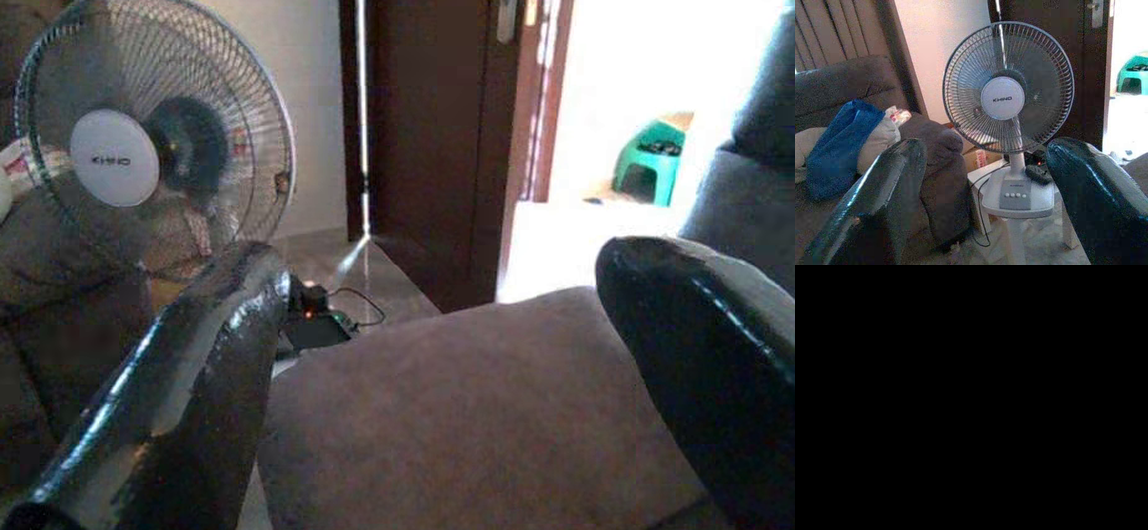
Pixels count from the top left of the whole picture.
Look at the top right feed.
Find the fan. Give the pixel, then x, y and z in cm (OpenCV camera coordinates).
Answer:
(1003, 98), at (7.3, -7.3, 53.0)

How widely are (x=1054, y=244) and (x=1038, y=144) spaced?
57.6cm

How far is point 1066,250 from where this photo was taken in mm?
913

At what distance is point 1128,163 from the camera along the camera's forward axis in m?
0.507

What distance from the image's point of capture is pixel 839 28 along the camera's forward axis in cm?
125.2

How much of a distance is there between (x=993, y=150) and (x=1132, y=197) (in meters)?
0.600

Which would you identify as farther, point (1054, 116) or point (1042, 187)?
point (1042, 187)

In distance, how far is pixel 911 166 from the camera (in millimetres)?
81

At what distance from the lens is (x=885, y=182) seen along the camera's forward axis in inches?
2.55

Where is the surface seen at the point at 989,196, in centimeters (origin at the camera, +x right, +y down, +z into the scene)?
(6.0, 23.0, 77.5)

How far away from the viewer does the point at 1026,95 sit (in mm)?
592

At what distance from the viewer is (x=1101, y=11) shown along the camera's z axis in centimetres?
102.7

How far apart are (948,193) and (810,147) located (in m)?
0.611

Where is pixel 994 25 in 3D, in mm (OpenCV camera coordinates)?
(54, -259, 556)

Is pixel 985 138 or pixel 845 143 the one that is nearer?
pixel 985 138

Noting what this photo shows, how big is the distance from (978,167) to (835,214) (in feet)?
3.283

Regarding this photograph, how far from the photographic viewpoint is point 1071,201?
8.2 centimetres

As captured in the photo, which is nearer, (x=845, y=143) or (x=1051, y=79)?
(x=1051, y=79)
